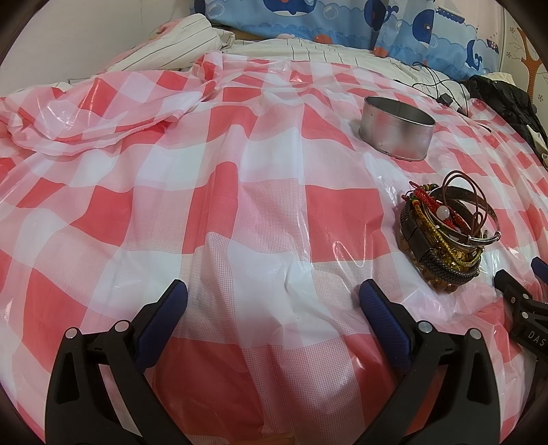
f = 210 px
measured distance the red-and-white checked plastic sheet near (219, 191) to point (248, 251) (centimeters): 4.0
d_depth(point (191, 208), point (297, 334)) (centimeters): 5.6
depth reading for the red-and-white checked plastic sheet near (219, 191) (centimeters): 12.3
point (339, 166) distance from point (145, 166) (centimeters): 16.8
point (339, 166) depth value (centimeters): 15.9
point (375, 115) or point (248, 251) nearer camera: point (248, 251)
